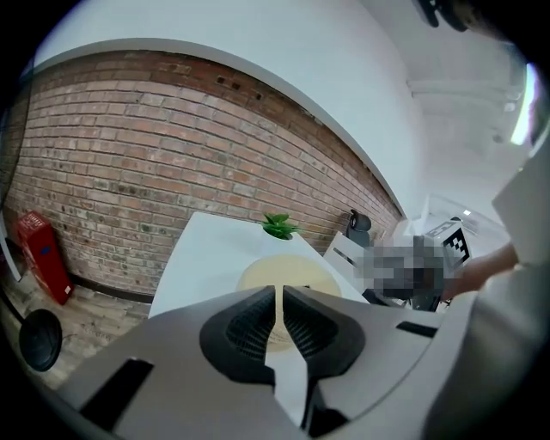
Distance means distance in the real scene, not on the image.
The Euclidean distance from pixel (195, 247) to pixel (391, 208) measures two thousand three hundred fifty-six millimetres.
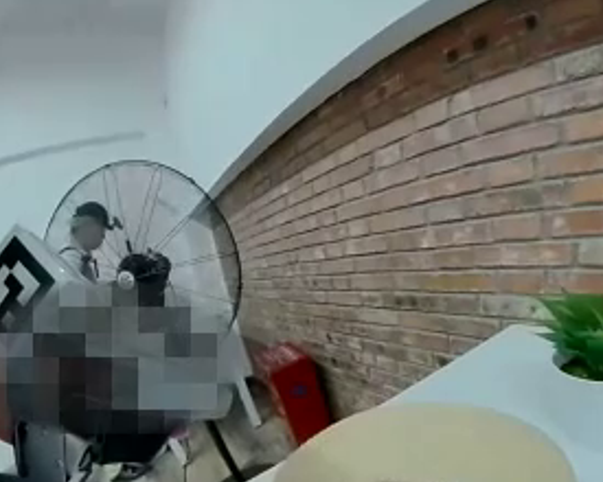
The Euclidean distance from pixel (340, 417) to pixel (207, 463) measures eight hundred ninety-three millimetres.
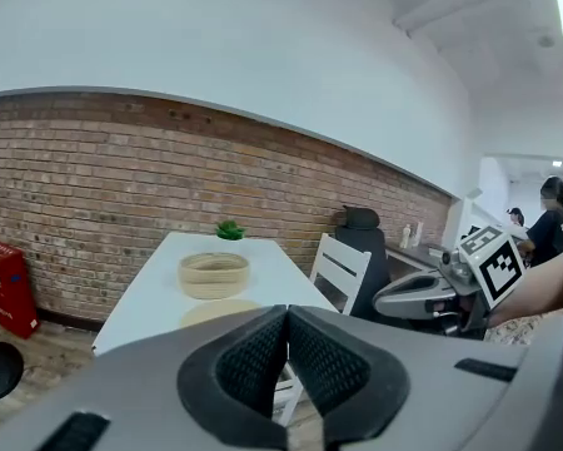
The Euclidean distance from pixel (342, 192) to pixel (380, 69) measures one thousand twenty-nine millimetres.
